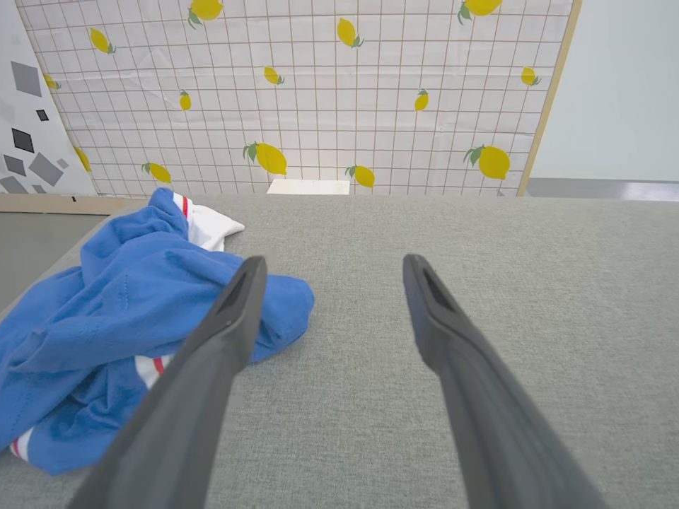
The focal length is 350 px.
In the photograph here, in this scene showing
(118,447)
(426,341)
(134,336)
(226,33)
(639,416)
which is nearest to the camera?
(118,447)

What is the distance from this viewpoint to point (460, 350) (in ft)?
0.246

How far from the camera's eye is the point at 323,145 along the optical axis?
895 millimetres

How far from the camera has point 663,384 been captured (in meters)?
0.221

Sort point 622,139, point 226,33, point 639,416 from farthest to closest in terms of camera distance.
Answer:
point 622,139, point 226,33, point 639,416

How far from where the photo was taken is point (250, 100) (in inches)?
32.60

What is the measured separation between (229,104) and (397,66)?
1.376 ft

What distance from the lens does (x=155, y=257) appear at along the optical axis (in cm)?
20.3

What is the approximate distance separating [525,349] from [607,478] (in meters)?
0.080

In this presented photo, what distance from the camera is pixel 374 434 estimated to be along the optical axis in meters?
0.200

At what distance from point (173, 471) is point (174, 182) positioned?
106.2 cm

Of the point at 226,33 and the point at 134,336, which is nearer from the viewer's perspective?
the point at 134,336

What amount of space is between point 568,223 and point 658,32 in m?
0.910

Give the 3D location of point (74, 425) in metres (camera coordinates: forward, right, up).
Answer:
(0.190, -0.154, -0.100)

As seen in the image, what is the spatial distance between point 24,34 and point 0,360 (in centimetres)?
97.0

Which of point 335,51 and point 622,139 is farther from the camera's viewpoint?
point 622,139

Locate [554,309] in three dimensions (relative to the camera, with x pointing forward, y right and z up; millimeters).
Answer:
(270, 165, -42)

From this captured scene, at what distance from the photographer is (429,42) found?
0.738 metres

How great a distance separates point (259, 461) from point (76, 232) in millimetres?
1156

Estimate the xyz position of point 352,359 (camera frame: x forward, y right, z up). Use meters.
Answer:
(0.236, 0.009, -0.071)

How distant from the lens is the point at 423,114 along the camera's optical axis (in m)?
0.834

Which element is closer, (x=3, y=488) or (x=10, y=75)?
(x=3, y=488)

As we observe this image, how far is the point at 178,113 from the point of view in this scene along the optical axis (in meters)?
0.855
